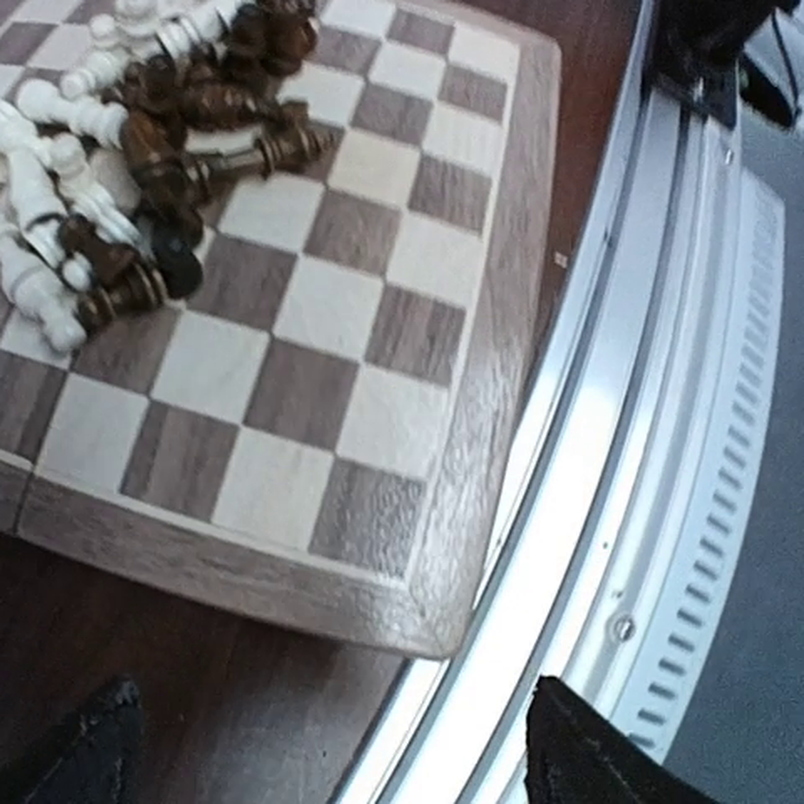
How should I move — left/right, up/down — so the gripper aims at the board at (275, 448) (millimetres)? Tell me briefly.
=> 18 mm to the left and 8 mm up, roughly.
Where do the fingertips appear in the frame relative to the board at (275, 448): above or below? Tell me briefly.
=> In the frame, the fingertips are below the board at (275, 448).
